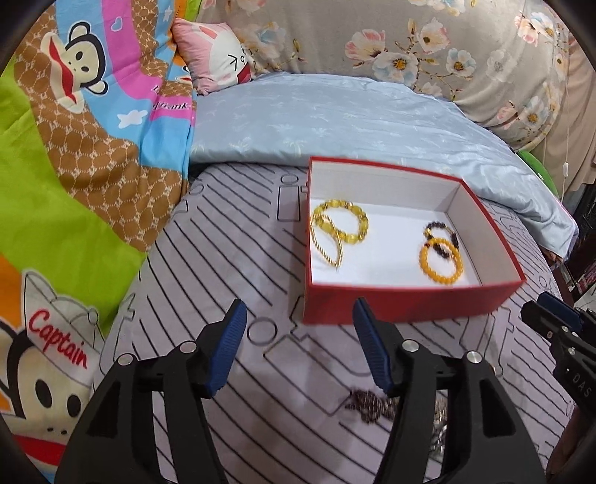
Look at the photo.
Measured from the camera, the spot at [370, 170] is 27.3 centimetres away.
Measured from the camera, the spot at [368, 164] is 26.8 centimetres away.
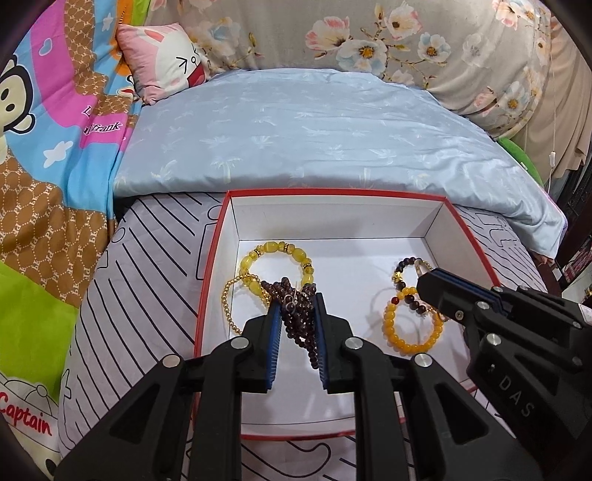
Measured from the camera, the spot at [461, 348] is 15.9 centimetres away.
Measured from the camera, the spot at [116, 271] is 19.5 centimetres away.
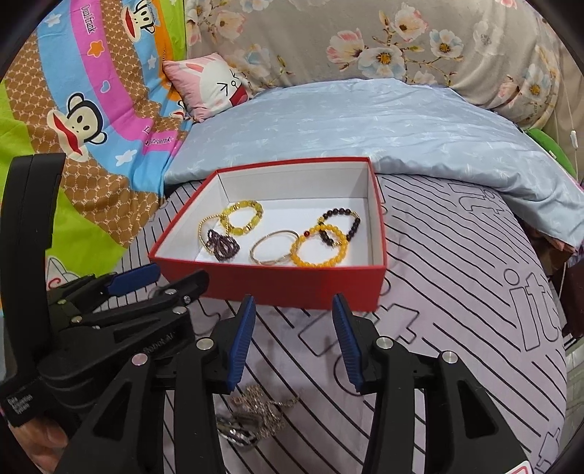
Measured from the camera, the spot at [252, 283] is 18.9 centimetres away.
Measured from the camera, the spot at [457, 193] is 28.7 centimetres away.
